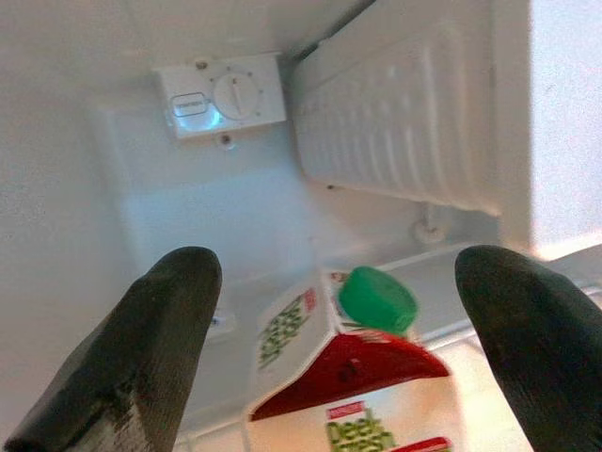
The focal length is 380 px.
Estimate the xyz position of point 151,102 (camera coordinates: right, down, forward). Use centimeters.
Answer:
(-11.6, -9.4, 29.2)

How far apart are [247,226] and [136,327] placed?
0.875 feet

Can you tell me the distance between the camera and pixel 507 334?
0.078 meters

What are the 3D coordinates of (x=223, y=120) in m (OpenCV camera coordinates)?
(-0.058, -0.076, 0.277)

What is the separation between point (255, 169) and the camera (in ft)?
1.063

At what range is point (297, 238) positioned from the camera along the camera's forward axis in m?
0.346

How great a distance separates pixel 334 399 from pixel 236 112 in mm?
216

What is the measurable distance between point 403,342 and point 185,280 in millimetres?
79

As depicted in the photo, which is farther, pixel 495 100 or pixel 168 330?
pixel 495 100

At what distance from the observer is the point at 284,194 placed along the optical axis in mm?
336

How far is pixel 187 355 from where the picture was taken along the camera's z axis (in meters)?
0.076

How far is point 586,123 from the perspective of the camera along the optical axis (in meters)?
0.109

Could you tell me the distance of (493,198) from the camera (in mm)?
124

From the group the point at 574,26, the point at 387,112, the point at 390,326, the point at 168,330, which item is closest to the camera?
the point at 168,330

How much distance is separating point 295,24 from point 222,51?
0.057 metres

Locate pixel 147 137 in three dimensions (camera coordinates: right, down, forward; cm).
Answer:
(-12.2, -6.7, 29.6)

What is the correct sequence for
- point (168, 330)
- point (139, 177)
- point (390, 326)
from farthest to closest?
point (139, 177) → point (390, 326) → point (168, 330)

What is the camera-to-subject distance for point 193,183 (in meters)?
0.310

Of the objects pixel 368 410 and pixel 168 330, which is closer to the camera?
pixel 168 330

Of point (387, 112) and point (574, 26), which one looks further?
point (387, 112)

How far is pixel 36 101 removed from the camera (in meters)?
0.203

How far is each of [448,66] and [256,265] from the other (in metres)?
0.242

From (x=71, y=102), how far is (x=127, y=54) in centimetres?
6.1
